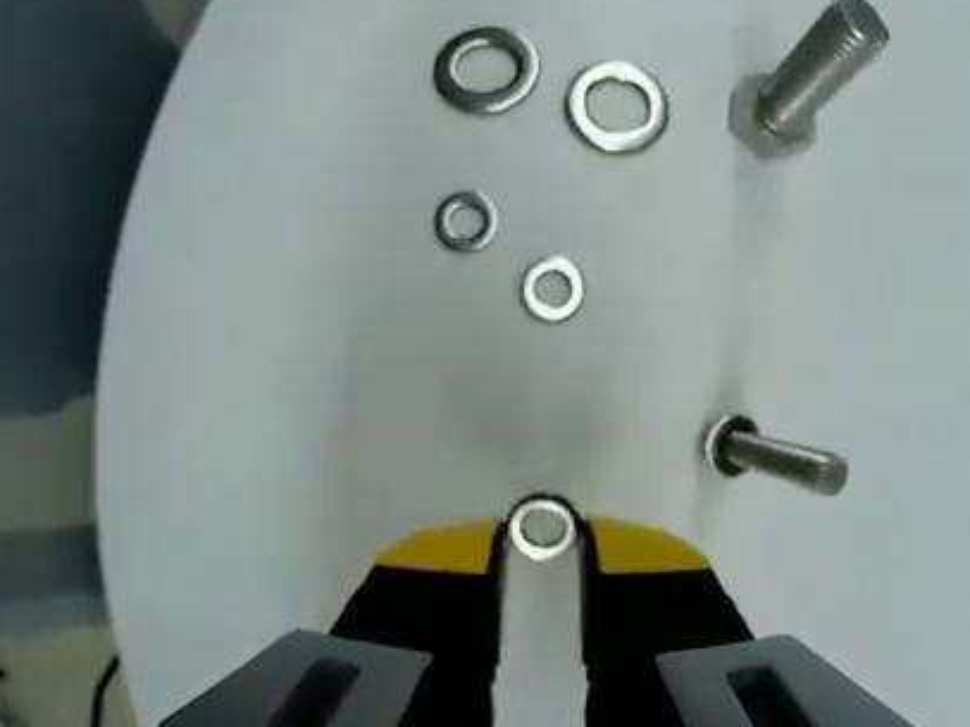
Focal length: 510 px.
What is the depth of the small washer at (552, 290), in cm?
15.1
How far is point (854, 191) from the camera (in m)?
0.156
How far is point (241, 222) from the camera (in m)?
0.152
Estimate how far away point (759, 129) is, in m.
0.152
